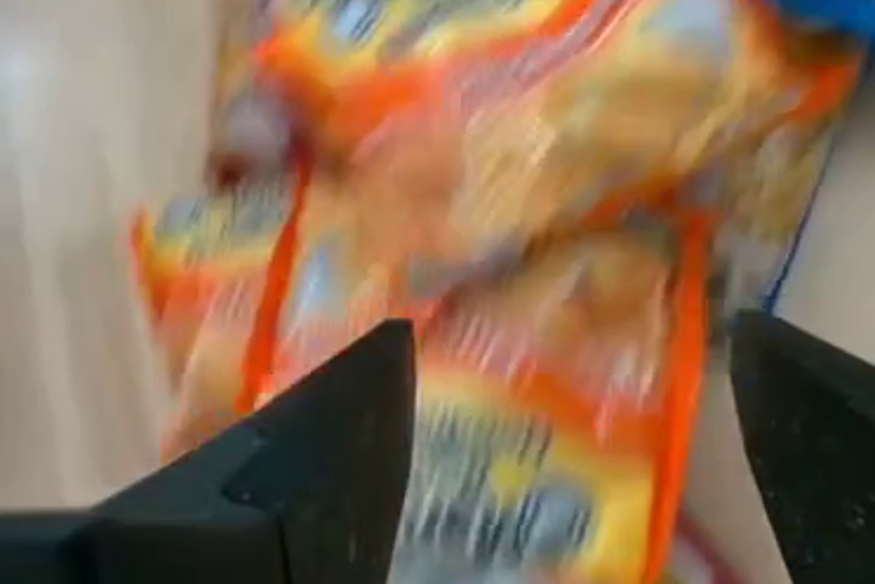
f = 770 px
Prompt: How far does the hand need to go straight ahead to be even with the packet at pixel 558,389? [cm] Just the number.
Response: 9.2

